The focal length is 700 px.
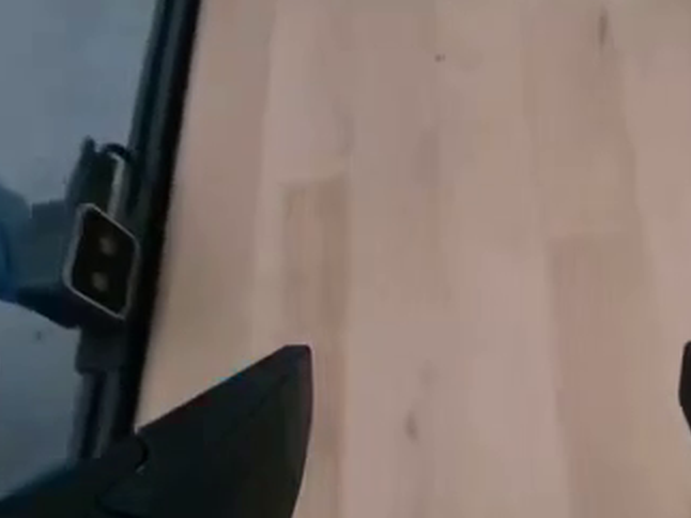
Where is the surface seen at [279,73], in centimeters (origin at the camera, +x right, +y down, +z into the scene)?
(-3.6, -10.3, 39.8)

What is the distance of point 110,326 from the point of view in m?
0.335

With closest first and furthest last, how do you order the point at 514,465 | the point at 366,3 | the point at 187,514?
1. the point at 187,514
2. the point at 514,465
3. the point at 366,3

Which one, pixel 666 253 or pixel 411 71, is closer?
pixel 666 253

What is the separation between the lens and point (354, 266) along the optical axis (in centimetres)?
33.7

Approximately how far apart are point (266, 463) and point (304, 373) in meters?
0.021

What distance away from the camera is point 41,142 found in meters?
1.532

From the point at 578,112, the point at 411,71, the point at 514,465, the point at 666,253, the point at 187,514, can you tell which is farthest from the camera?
the point at 411,71

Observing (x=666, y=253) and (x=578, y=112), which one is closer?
(x=666, y=253)

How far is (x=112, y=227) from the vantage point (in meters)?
0.334

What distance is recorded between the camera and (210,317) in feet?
1.128

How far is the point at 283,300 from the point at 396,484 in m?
0.102

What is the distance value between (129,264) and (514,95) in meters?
0.208

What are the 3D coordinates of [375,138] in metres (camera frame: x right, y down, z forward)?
(0.017, -0.063, 0.365)

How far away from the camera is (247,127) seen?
388mm

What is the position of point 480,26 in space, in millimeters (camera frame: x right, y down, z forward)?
(75, -129, 380)

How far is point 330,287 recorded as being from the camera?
335 millimetres

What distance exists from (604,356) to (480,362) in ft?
0.176

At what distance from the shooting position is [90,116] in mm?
1533

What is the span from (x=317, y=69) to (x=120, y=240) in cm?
14.2

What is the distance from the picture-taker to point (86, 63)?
1.603 meters

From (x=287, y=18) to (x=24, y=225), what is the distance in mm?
188

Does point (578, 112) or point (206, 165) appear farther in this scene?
point (206, 165)
